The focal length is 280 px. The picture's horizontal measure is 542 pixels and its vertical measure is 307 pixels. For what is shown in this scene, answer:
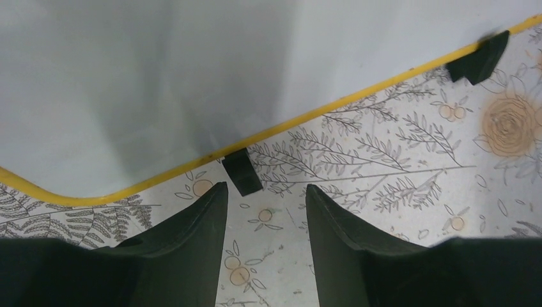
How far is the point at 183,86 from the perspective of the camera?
98 millimetres

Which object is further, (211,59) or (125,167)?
(125,167)

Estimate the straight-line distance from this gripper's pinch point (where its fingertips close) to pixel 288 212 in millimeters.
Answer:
35

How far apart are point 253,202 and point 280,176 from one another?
0.078 feet

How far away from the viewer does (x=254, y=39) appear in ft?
0.30

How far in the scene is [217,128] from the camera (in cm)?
12.6

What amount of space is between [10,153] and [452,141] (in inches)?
9.29

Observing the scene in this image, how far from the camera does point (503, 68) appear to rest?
7.40 inches

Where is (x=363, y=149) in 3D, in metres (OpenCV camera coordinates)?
(0.060, -0.005, 0.181)

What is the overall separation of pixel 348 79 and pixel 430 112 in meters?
0.09

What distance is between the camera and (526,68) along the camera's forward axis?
0.19m

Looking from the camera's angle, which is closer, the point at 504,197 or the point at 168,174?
the point at 168,174

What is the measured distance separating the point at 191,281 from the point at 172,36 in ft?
0.23

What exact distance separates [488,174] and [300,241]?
0.454 feet

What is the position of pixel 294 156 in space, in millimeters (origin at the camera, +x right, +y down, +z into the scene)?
(14, 0, 177)

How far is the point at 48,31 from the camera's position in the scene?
71 mm

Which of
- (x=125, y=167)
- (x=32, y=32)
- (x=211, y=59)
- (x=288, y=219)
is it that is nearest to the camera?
(x=32, y=32)

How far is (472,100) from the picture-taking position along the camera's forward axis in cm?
18.6

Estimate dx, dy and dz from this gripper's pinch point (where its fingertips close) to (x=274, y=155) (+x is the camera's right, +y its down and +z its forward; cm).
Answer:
(0.3, -2.0, 2.6)

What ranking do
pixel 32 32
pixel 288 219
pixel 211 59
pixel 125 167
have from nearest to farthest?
1. pixel 32 32
2. pixel 211 59
3. pixel 125 167
4. pixel 288 219

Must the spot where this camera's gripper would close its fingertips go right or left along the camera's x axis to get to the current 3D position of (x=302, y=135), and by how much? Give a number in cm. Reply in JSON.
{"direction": "right", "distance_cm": 2.2}

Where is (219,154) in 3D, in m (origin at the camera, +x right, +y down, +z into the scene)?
(-0.028, -0.001, 0.148)

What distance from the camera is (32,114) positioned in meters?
0.09

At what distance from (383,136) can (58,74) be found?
0.560 ft

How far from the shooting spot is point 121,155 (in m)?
0.12

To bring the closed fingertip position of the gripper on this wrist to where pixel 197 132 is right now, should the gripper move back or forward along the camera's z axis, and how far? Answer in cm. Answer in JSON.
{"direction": "back", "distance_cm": 2.5}

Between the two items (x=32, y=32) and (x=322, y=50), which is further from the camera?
(x=322, y=50)
